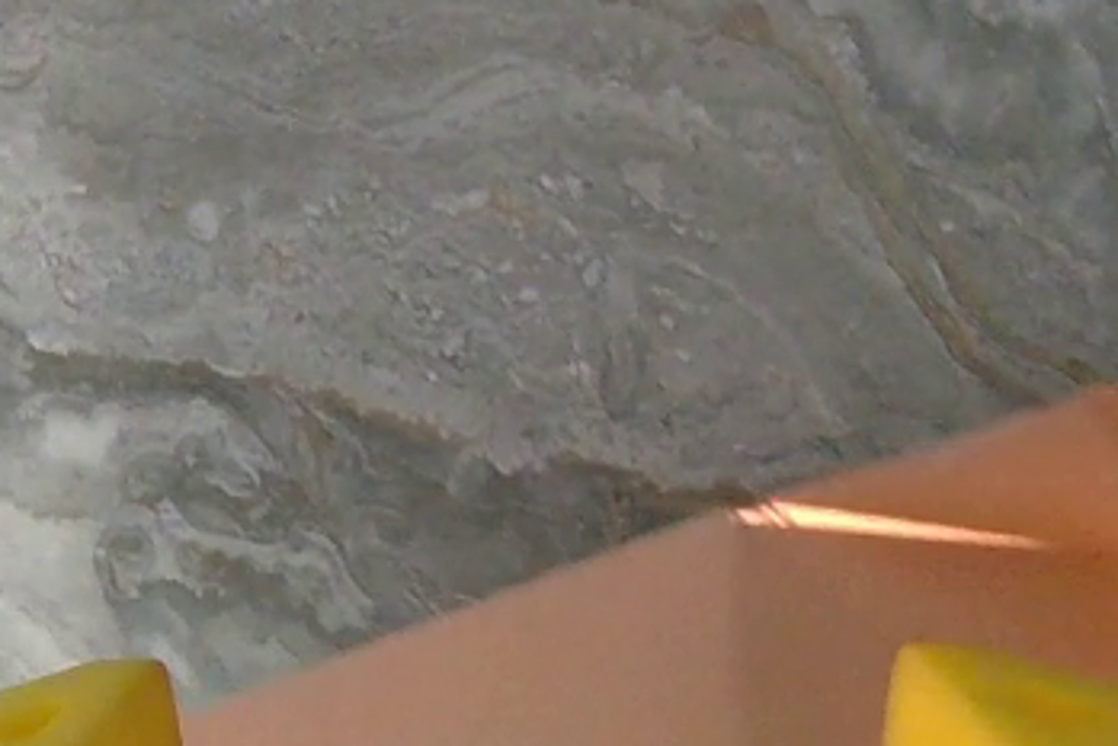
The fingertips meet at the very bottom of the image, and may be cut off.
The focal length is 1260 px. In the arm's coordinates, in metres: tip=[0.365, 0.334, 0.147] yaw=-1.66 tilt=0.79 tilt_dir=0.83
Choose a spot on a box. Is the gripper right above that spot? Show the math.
Box: at (741, 689)
Going straight down, the gripper lands at: (834, 569)
Offset right in the picture ≈ -0.004 m
Offset up in the picture ≈ -0.009 m
Picture right, in the arm's axes = (cos(yaw), sin(yaw)) = (cos(-1.66), sin(-1.66)) = (-0.089, -0.996)
Picture up, in the arm's axes = (-sin(yaw), cos(yaw)) = (0.996, -0.089)
Move = offset right × picture right + offset up × picture up = -0.004 × (-0.089, -0.996) + (-0.009) × (0.996, -0.089) = (-0.009, 0.005) m
New position = tip + move = (0.365, 0.334) + (-0.009, 0.005) = (0.356, 0.339) m
Length of the move = √((-0.009)² + 0.005²) = 0.010 m
Lined up (within 0.02 m)? 0.010 < 0.02, so yes
